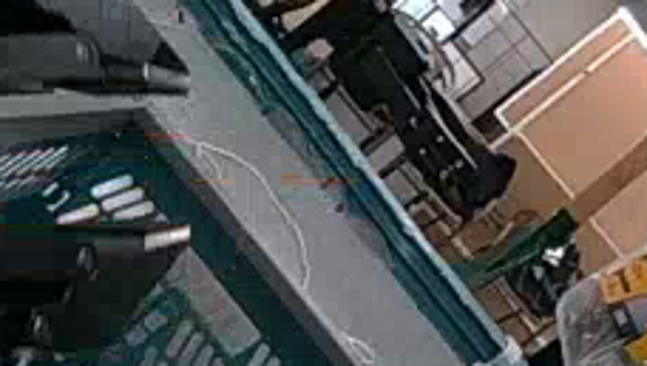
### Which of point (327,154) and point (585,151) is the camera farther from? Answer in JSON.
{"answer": "point (585,151)"}

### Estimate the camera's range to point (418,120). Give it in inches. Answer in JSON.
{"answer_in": 15.6}

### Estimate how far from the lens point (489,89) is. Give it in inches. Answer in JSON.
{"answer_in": 208.0}

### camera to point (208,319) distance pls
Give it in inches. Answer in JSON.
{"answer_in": 14.2}

